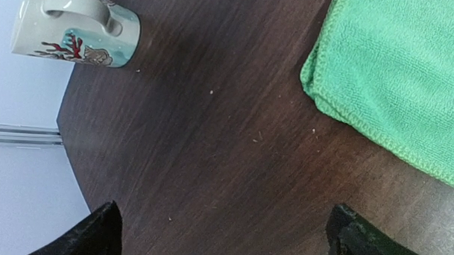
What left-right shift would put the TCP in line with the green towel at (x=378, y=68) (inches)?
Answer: Probably 3.5 inches right.
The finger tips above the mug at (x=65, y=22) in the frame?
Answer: No.
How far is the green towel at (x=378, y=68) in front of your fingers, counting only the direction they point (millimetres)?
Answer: 57 millimetres from the fingertips.
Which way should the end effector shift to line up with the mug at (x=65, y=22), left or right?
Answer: From what I can see, left.
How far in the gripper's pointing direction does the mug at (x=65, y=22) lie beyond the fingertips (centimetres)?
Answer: Roughly 14.4 centimetres.
